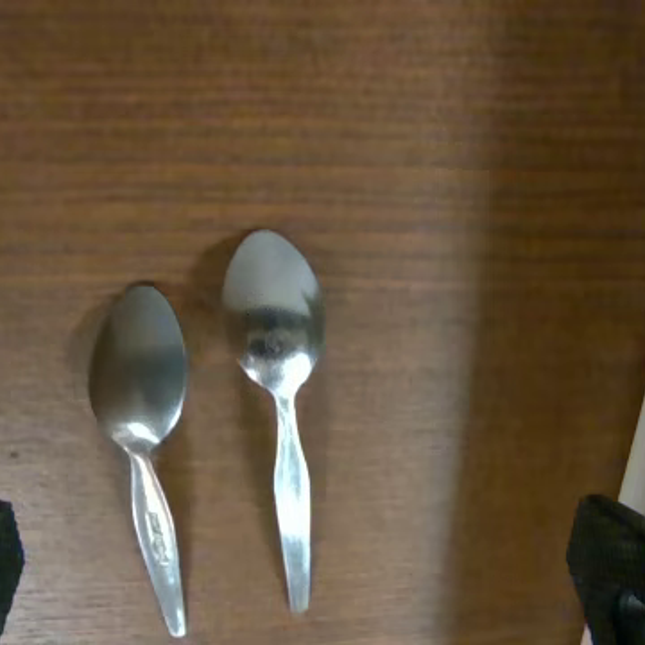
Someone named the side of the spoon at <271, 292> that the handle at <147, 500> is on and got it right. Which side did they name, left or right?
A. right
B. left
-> B
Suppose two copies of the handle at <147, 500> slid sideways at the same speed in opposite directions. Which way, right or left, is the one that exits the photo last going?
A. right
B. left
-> A
